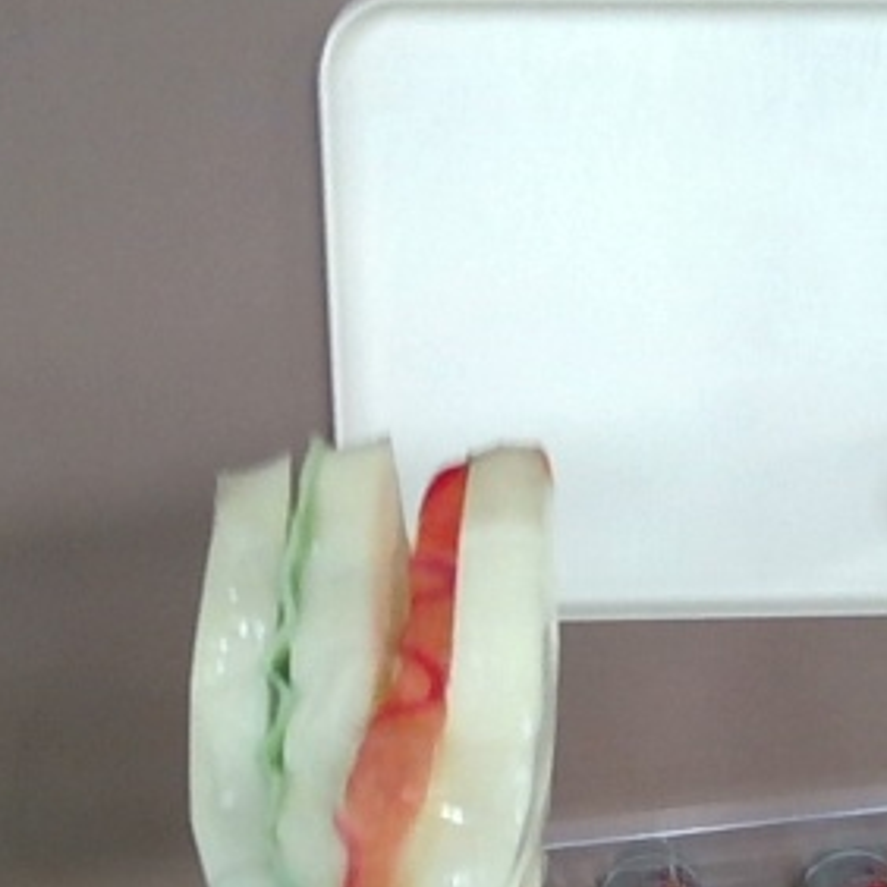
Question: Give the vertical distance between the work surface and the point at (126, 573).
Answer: It's 0.0cm up.

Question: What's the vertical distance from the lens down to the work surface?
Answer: It's 54.3cm up.

